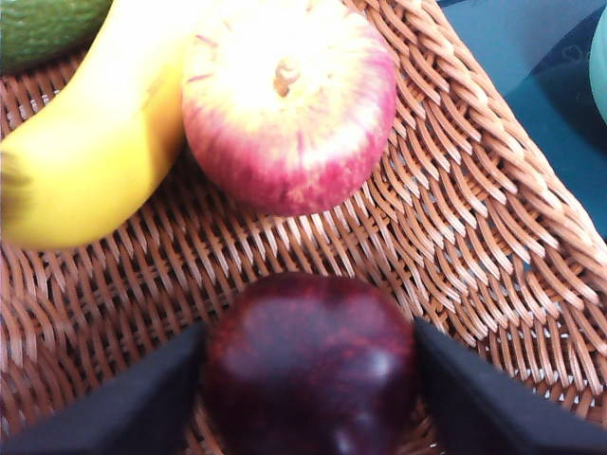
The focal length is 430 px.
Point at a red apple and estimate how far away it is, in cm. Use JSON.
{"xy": [289, 105], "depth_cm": 12.1}
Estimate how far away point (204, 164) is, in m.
0.131
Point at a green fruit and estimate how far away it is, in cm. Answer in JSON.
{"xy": [47, 23], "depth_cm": 15.8}
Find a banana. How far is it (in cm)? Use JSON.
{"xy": [96, 153], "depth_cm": 11.9}
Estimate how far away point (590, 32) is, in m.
0.235
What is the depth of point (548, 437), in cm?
6.8
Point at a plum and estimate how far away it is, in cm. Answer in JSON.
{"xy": [308, 364], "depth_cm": 9.9}
